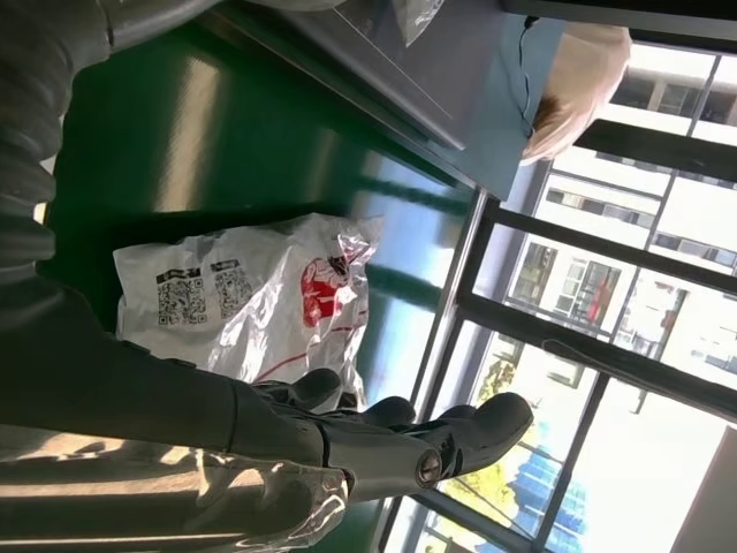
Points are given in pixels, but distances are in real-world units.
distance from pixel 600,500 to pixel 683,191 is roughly 2.08 m
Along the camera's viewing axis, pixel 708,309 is 2.93 m out.
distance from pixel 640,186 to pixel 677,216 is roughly 0.30 m
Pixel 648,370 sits 2.94 m from the camera.
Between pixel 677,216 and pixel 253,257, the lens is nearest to pixel 253,257.
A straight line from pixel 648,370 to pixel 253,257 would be 3.20 m long.
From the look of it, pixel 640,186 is 3.20 m from the camera.
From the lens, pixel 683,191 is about 3.08 m away.
